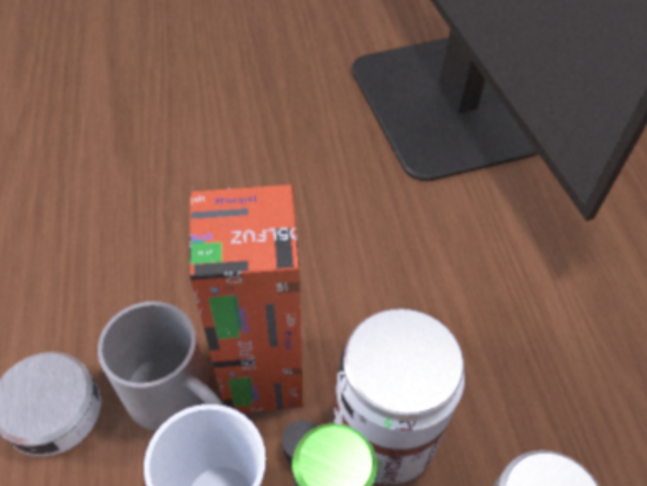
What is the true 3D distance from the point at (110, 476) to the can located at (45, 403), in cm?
8.1 cm

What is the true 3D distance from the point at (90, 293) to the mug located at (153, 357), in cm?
10.4 cm

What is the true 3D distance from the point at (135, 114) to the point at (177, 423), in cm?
45.3 cm

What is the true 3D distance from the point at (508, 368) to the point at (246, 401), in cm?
23.8 cm

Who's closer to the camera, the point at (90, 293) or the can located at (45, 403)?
the can located at (45, 403)

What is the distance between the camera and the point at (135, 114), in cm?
79.4 cm

